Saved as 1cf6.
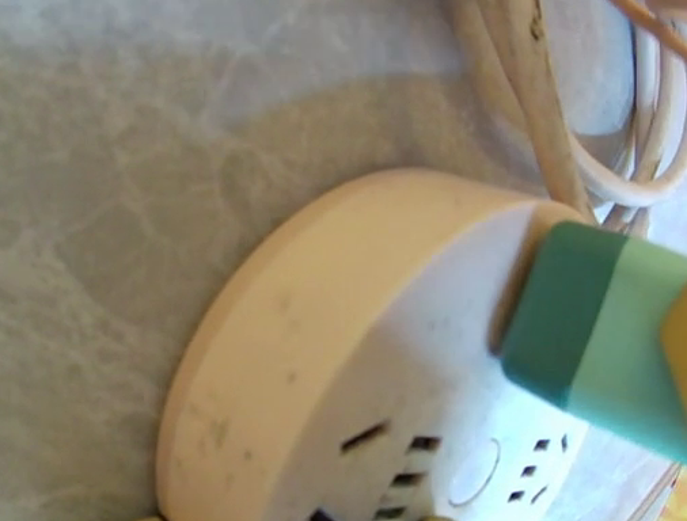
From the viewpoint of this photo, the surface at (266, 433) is 66 mm away.
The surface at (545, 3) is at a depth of 117 mm.
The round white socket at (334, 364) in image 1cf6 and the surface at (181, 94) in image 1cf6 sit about 39 mm from each other.
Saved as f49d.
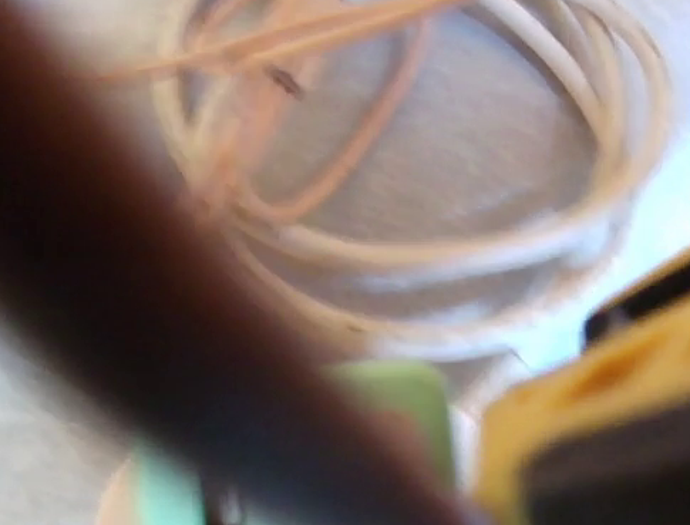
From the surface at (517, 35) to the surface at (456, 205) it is 57 mm.
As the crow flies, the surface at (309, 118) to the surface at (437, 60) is 39 mm.
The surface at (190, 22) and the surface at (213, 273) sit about 71 mm from each other.
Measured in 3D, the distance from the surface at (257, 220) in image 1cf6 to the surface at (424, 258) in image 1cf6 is 27 mm.
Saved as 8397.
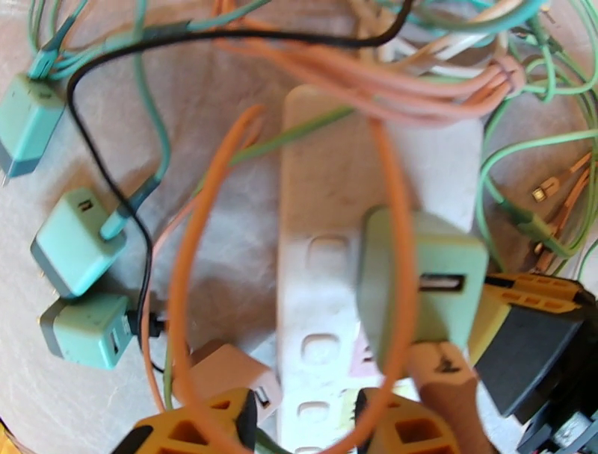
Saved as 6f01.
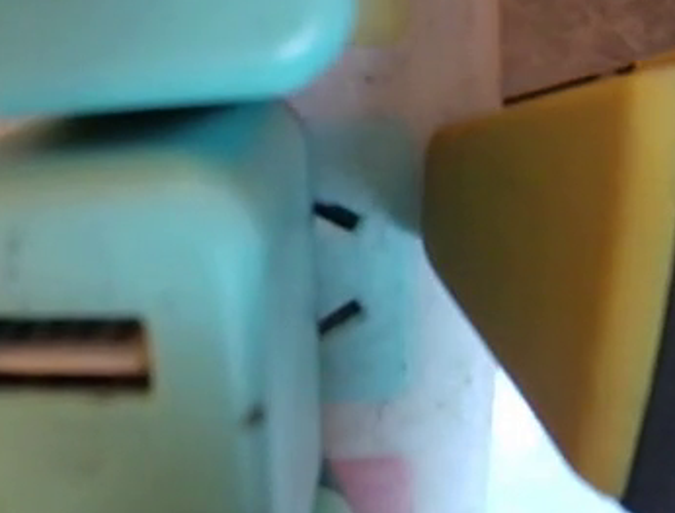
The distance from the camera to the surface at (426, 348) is 99 mm.
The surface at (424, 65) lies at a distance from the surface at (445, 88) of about 4 mm.
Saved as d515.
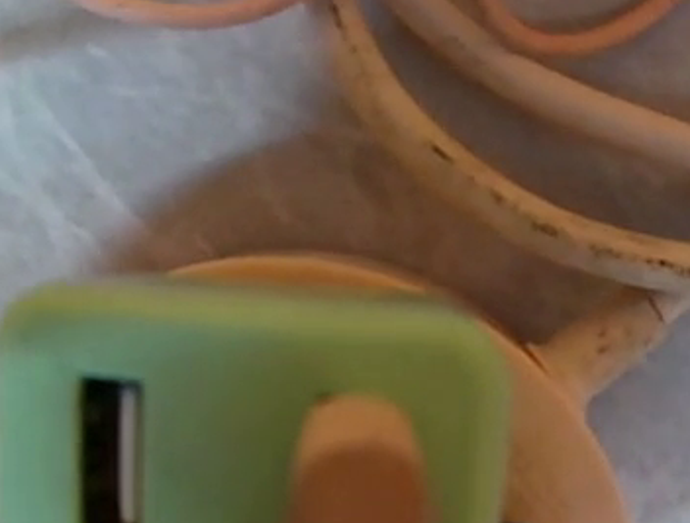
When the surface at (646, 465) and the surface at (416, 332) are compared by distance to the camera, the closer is the surface at (416, 332).
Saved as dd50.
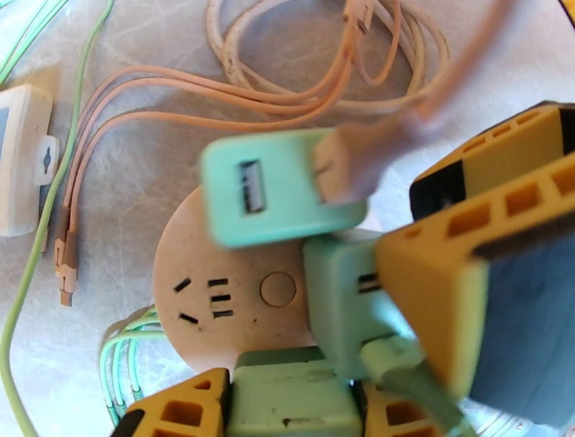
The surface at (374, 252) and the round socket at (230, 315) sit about 65 mm from each other.
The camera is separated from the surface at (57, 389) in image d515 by 69 mm.
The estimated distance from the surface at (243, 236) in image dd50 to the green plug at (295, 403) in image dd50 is 51 mm.
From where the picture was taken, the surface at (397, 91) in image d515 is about 126 mm away.
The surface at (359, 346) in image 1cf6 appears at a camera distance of 66 mm.
